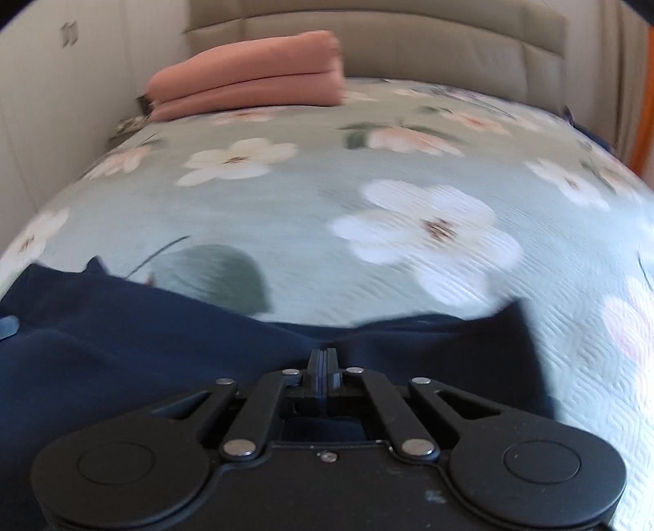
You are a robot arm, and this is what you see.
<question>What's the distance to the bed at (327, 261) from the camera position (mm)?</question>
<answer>About 277 mm.</answer>
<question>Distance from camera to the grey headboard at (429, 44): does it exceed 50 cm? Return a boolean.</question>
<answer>True</answer>
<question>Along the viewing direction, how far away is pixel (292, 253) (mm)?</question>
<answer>About 285 mm.</answer>
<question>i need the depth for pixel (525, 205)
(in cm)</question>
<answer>About 36.7 cm.</answer>
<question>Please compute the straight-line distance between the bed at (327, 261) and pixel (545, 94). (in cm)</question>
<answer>About 164.7 cm.</answer>
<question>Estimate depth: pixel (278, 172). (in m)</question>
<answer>About 0.420 m.</answer>
